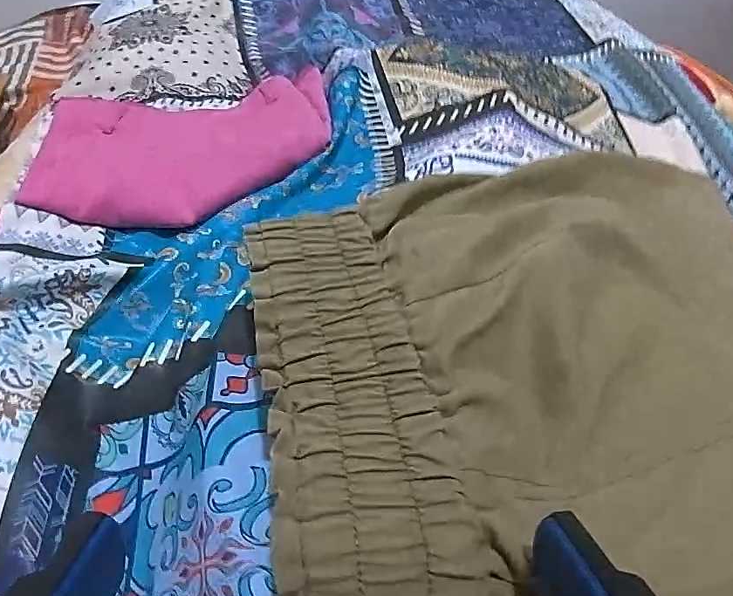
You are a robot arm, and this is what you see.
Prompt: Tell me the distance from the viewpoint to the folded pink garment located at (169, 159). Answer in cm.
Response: I'd estimate 39.7 centimetres.

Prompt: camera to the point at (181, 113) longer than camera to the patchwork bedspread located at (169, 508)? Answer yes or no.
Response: Yes.

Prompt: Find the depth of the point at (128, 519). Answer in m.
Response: Its depth is about 0.216 metres.

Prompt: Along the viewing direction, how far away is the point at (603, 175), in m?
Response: Estimated at 0.271 metres.

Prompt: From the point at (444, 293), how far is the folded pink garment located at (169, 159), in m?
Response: Around 0.298 metres, point to point.

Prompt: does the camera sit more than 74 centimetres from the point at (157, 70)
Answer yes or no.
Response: No.

